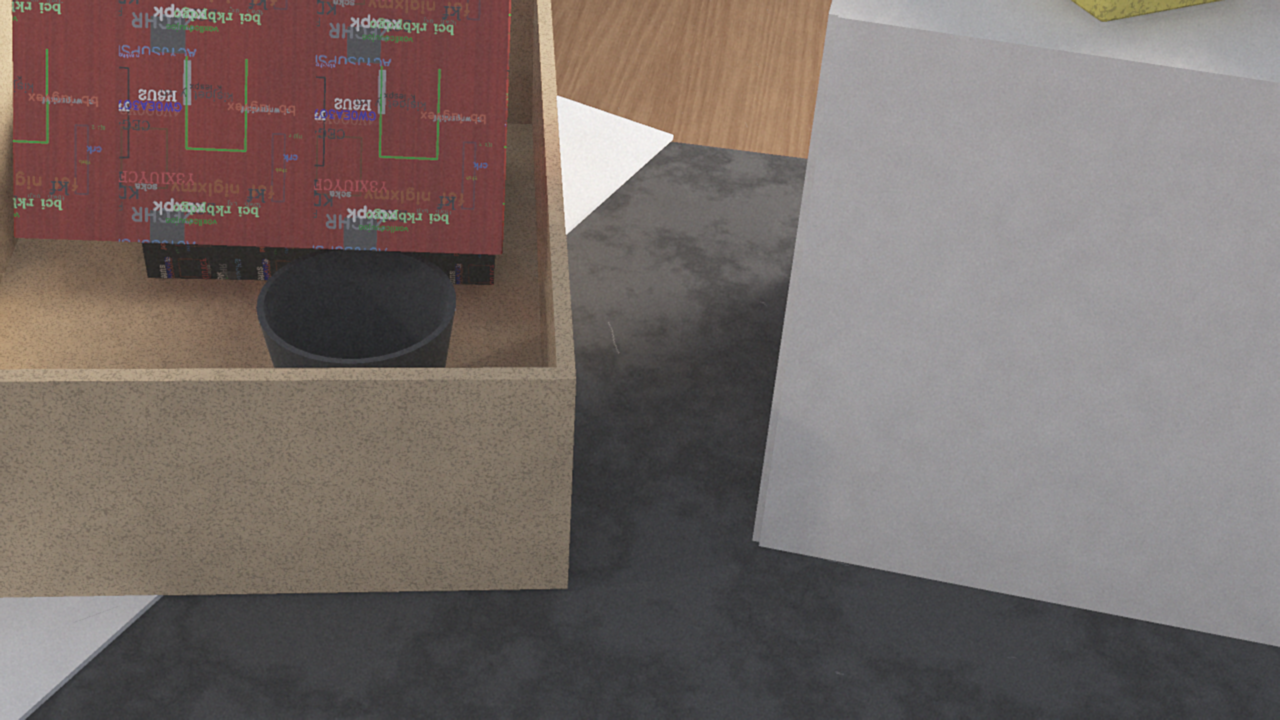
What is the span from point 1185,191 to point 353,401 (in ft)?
1.058

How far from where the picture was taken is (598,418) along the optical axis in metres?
0.783

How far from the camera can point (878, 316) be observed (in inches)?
24.71

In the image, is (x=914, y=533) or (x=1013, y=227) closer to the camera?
(x=1013, y=227)

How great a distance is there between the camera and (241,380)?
0.602 metres

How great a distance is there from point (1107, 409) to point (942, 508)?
3.48 inches

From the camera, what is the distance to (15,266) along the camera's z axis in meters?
0.843

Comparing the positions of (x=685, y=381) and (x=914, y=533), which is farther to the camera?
(x=685, y=381)

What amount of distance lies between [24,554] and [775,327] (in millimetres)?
397

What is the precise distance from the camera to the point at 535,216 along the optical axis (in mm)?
909

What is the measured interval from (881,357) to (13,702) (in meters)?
0.376

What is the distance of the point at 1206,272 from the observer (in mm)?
584

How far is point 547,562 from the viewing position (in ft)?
2.224

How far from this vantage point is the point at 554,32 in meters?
2.452

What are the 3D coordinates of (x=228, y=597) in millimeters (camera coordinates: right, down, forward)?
(-178, 103, 678)

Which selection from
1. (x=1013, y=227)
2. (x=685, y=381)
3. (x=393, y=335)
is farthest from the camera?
(x=685, y=381)

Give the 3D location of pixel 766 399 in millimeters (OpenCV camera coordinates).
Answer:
(65, 20, 802)

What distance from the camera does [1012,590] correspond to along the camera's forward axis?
2.309 feet

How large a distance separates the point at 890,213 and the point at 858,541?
0.175 metres

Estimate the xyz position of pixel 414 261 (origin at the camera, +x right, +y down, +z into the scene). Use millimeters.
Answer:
(-104, -46, 724)

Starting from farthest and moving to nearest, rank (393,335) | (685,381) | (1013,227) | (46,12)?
(685,381) > (393,335) > (46,12) > (1013,227)

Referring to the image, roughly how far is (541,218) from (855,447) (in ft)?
0.740
